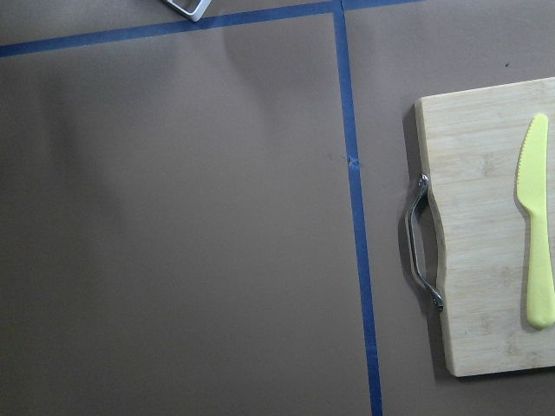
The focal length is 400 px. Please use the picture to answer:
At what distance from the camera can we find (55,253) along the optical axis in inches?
13.88

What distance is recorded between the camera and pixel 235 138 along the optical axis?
13.56 inches

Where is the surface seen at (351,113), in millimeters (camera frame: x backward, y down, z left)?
(-340, -81, -62)

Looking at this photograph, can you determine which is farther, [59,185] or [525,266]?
[59,185]

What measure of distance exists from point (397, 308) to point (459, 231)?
0.268 feet

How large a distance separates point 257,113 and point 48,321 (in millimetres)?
259

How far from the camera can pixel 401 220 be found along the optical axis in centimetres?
34.1

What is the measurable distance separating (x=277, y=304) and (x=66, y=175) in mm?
215

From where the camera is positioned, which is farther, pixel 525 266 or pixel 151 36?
pixel 151 36

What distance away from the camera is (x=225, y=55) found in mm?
342

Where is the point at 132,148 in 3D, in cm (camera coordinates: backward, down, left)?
(-34.8, -5.3, 12.5)

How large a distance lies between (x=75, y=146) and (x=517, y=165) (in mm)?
367

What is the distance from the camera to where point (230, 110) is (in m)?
0.34

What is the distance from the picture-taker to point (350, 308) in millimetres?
346

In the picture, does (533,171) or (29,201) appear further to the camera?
(29,201)

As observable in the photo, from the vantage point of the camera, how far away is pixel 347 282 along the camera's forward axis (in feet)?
1.13

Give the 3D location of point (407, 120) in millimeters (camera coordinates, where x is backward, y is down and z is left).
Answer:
(-338, -75, -108)

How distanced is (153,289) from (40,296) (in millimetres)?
102

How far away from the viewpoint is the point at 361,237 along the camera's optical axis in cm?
34.4

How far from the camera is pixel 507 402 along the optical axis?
1.122 ft

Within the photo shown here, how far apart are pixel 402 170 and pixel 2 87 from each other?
1.161 ft
